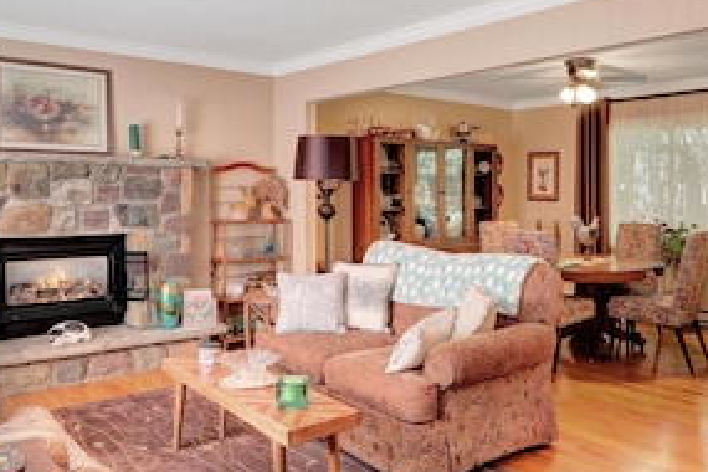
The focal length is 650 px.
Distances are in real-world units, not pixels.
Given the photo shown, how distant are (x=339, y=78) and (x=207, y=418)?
2.84 m

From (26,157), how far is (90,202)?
1.88ft

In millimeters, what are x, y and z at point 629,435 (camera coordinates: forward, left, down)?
(3623, -1518, 1085)

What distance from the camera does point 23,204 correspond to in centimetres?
477

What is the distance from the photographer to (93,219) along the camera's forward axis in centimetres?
509

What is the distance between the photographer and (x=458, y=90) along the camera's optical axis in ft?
23.9

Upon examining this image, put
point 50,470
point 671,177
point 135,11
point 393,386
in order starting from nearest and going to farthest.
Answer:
point 50,470 < point 393,386 < point 135,11 < point 671,177

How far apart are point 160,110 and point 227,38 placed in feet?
2.97

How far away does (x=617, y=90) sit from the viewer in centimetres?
701

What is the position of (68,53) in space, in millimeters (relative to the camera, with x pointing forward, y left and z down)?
(4939, 2186, -1415)

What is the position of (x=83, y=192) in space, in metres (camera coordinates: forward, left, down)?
(5.03, 2.08, -0.35)

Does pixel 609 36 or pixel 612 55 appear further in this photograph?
pixel 612 55

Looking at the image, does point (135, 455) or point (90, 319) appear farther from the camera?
point (90, 319)

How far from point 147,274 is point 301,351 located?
2138mm

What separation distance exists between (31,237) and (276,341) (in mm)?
2191

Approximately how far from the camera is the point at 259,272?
603 centimetres

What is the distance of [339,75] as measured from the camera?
17.4ft

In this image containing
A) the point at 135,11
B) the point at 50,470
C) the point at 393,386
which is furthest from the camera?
the point at 135,11

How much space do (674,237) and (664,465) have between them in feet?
12.8

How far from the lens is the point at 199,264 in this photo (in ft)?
18.8

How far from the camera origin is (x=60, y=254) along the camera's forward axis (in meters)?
5.03

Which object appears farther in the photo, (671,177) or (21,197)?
(671,177)

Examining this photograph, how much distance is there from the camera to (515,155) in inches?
321
